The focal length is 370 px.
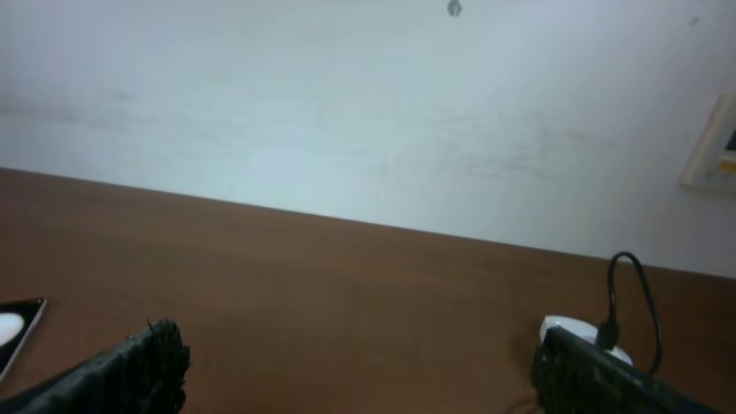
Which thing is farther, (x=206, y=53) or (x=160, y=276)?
(x=206, y=53)

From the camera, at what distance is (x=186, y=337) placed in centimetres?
39.8

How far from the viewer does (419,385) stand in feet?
1.19

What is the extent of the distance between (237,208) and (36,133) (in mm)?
417

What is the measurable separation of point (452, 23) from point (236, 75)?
1.074ft

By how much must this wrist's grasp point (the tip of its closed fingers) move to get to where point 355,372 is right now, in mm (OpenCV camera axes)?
(-9, 132, 279)

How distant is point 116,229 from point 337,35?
44.8 centimetres

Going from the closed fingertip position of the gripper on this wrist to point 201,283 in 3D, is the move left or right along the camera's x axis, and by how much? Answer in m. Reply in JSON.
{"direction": "left", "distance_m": 0.209}

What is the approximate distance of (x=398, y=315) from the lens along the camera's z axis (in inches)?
17.65

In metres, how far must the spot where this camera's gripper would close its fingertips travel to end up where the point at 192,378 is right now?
0.33

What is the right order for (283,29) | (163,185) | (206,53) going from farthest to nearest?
(163,185) > (206,53) > (283,29)

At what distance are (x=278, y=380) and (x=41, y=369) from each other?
22.5 centimetres

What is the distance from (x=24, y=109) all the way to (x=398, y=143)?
2.245ft

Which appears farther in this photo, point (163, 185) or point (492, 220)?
point (163, 185)

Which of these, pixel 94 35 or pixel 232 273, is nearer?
pixel 232 273

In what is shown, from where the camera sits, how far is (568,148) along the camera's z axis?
0.53m

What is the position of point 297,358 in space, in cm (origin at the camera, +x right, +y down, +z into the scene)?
(-6.9, 15.7, 38.4)

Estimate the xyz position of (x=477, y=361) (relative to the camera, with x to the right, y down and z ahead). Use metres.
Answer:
(0.120, 0.165, 0.394)

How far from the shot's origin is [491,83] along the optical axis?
1.672ft

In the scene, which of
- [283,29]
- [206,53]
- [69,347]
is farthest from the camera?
[206,53]

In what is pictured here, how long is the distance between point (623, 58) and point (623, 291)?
313 mm

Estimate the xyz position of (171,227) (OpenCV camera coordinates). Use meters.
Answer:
(-0.308, 0.034, 0.595)

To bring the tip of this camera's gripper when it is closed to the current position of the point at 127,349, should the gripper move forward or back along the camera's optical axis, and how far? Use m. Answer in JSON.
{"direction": "back", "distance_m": 0.020}

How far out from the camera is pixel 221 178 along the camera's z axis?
659 mm

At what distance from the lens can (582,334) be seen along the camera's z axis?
402 millimetres

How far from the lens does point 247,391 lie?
0.35 metres

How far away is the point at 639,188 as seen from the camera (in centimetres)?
53.0
